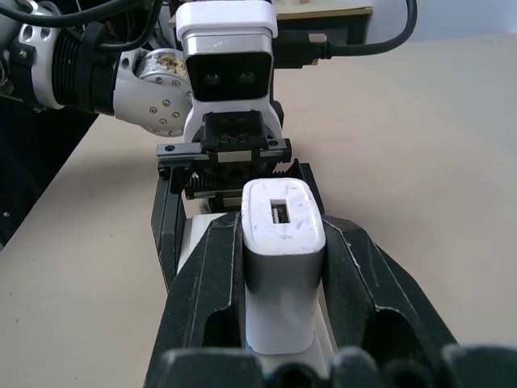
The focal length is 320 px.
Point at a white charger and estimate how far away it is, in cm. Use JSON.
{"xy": [283, 267], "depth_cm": 8.2}
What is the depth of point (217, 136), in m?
0.167
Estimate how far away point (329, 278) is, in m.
0.084
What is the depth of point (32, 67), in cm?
21.2
